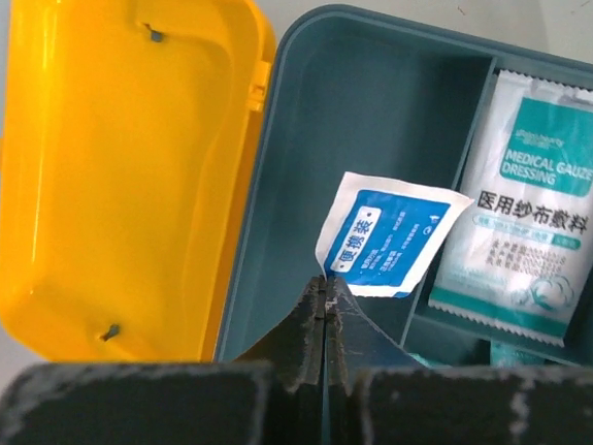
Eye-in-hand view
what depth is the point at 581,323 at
17.5 cm.

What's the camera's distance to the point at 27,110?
26.2 cm.

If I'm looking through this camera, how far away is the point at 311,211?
20.1 cm.

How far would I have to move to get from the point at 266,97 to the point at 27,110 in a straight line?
16.5 cm.

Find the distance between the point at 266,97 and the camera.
17.5 cm.

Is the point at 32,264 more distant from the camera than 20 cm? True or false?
True.

